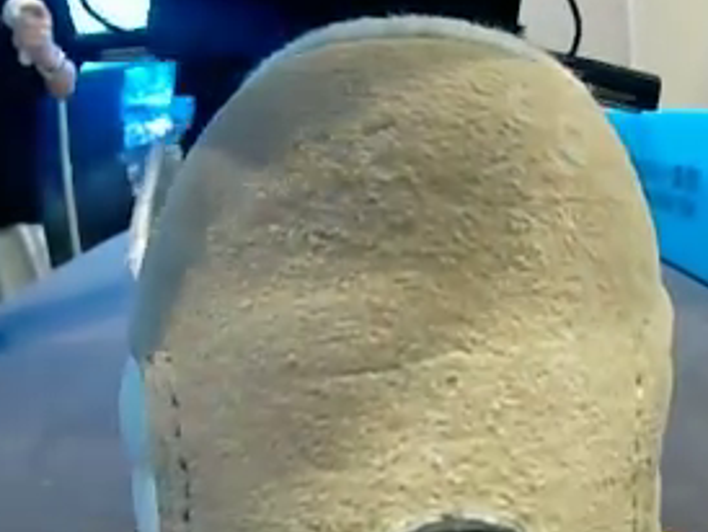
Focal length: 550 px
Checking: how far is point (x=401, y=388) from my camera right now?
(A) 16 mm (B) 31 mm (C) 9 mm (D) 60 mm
(D) 60 mm
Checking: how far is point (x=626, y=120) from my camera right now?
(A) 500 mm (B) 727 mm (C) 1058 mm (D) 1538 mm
(A) 500 mm
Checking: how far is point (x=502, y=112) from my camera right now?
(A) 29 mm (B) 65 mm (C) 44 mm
(B) 65 mm
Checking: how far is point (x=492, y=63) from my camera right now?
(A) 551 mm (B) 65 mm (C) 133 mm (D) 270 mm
(B) 65 mm
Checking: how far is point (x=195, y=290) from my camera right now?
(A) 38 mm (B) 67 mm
(B) 67 mm
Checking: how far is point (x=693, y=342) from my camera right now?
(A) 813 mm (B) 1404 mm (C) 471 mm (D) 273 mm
(D) 273 mm
